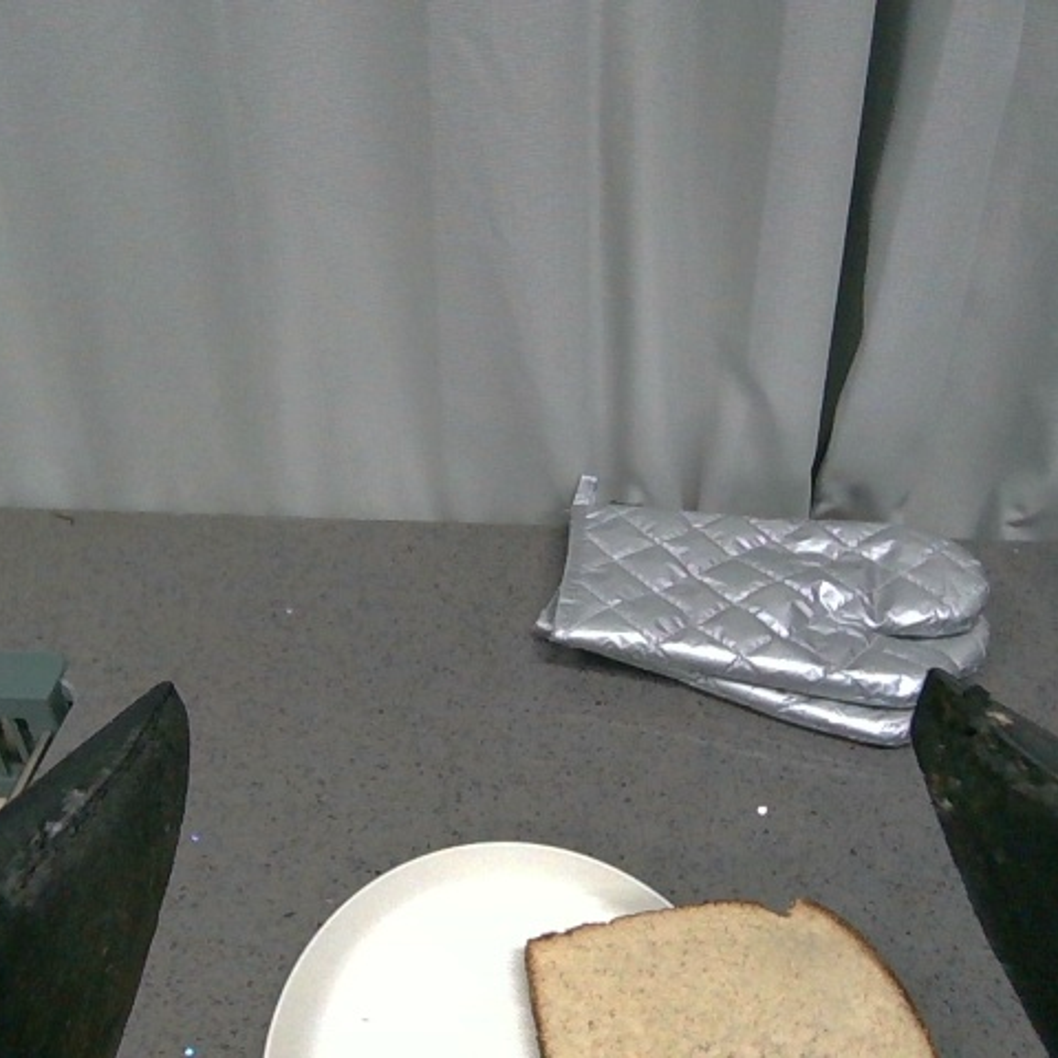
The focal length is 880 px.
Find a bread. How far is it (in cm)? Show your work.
Pixel: (710, 979)
Opposite edges: (530, 979), (895, 979)
Apparent span = 895 - 530 = 365 px
Actual span ≈ 13.5 cm
Distance = focal length · actual span / apparent span = 880 · 13.5 / 365 = 32.5 cm
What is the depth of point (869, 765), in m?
0.464
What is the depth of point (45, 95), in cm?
50.3
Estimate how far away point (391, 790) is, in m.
0.439
